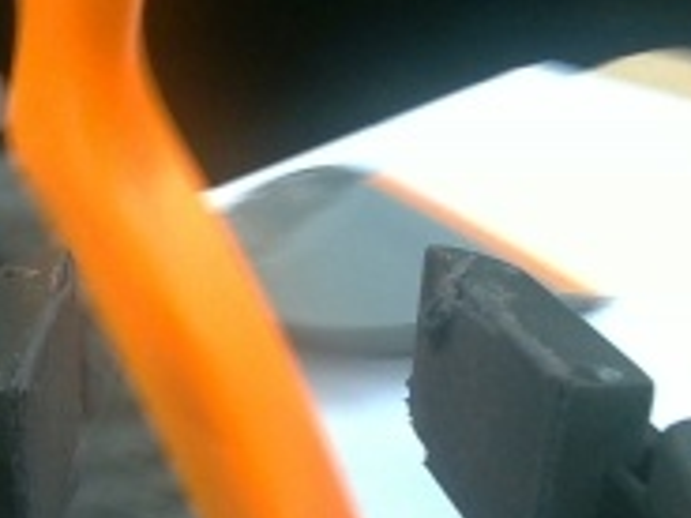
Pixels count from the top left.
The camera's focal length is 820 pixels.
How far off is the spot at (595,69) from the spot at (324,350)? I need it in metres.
about 0.334 m

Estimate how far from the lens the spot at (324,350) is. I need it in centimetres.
about 38.3 cm

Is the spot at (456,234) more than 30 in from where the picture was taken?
no

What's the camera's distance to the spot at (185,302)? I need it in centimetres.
about 8.9 cm

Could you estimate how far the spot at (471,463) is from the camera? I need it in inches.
about 3.8 in

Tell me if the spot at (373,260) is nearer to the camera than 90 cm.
yes

